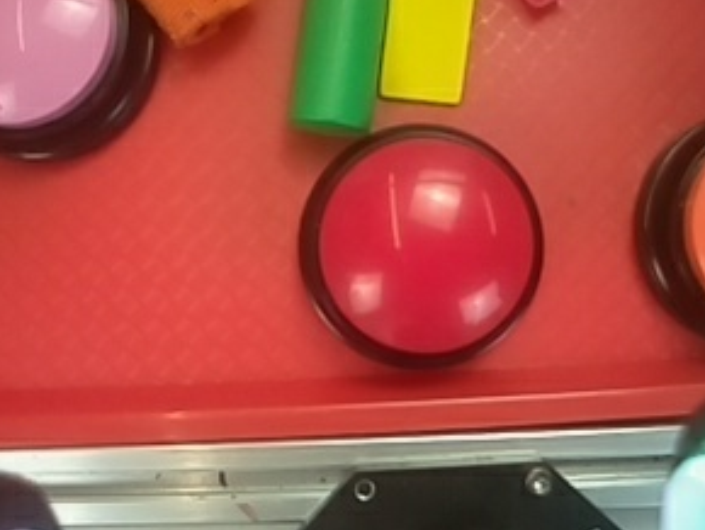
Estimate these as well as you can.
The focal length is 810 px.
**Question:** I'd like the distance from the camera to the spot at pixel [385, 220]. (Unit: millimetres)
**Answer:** 261 millimetres.

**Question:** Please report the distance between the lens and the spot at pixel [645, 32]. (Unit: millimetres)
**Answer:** 294 millimetres.

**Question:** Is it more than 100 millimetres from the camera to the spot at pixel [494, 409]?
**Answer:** Yes.

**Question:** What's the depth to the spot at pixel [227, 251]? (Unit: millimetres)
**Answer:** 296 millimetres.

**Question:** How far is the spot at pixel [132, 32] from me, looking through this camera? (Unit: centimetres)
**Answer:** 28.3 centimetres.

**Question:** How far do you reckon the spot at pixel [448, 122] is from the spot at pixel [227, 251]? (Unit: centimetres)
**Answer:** 9.4 centimetres.

